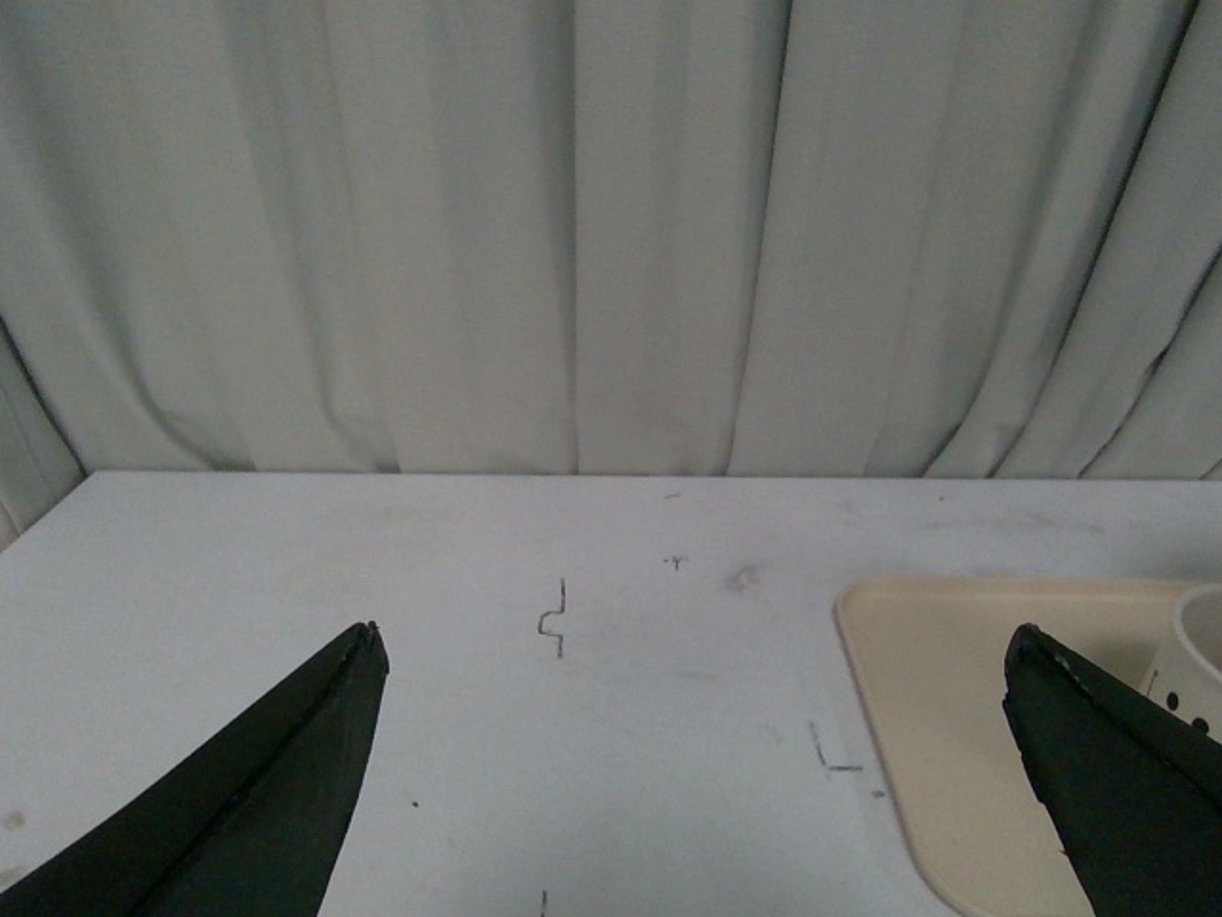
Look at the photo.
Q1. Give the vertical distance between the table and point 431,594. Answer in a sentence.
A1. Its height is 0.0 cm.

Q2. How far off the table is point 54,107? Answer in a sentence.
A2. It's 28.1 cm up.

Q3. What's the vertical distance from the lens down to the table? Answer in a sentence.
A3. It's 32.2 cm up.

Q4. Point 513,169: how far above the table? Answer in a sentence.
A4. Its height is 24.5 cm.

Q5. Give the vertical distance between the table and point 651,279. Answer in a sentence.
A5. It's 17.5 cm up.

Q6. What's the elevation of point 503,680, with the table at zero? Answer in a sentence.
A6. Its height is 0.0 cm.

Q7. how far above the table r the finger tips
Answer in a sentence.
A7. The drop is 25.2 cm.

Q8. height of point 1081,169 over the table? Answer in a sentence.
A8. It's 24.7 cm up.

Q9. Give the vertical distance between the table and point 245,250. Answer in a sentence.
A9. Its height is 19.5 cm.

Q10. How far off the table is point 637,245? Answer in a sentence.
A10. Its height is 19.8 cm.

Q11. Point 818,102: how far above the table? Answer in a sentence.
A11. It's 28.4 cm up.

